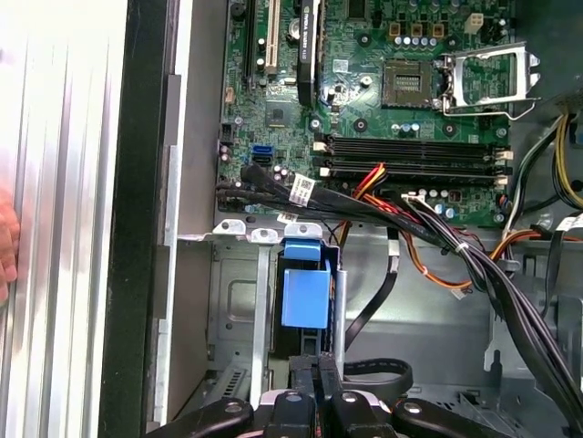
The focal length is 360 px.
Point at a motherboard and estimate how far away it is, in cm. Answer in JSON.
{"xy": [337, 84], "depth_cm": 30.9}
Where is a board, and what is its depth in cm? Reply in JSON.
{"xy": [264, 113], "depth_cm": 31.1}
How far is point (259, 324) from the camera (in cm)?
16.8
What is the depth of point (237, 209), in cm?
31.0
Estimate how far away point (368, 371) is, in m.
0.200
